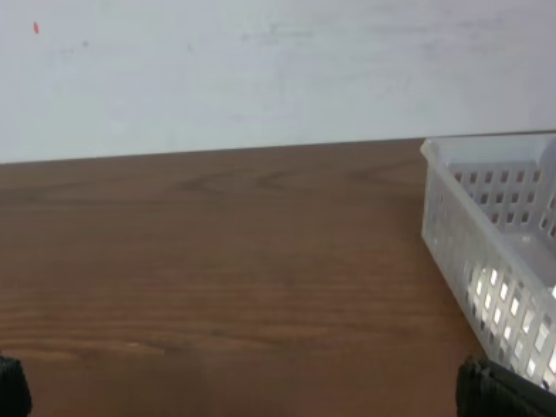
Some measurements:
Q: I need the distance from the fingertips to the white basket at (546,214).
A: 41.4 centimetres
